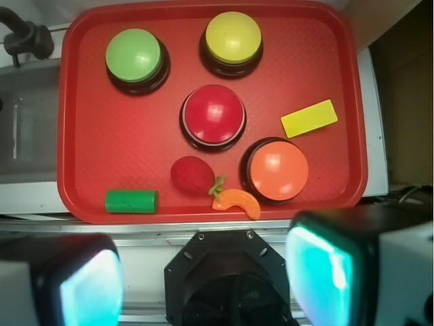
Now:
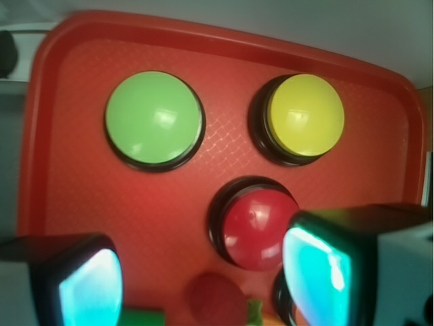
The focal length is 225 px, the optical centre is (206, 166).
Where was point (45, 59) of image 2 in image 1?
[70, 39]
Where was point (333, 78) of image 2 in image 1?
[259, 16]
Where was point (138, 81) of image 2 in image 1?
[122, 35]
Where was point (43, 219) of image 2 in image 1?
[74, 134]
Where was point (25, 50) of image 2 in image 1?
[57, 41]
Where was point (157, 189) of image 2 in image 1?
[144, 106]
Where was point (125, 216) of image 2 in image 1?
[125, 126]
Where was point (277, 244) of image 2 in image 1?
[223, 120]
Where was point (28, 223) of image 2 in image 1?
[64, 134]
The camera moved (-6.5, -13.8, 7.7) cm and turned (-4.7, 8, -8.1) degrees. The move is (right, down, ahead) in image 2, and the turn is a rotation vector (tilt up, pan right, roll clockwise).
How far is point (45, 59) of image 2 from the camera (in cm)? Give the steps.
Same point in image 1: (70, 39)
Lens distortion: too large to triangulate
Depth by eye ≈ 17.2 cm
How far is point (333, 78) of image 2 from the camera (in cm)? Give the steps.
Same point in image 1: (259, 16)
Lens distortion: too large to triangulate
Depth by eye ≈ 22.0 cm
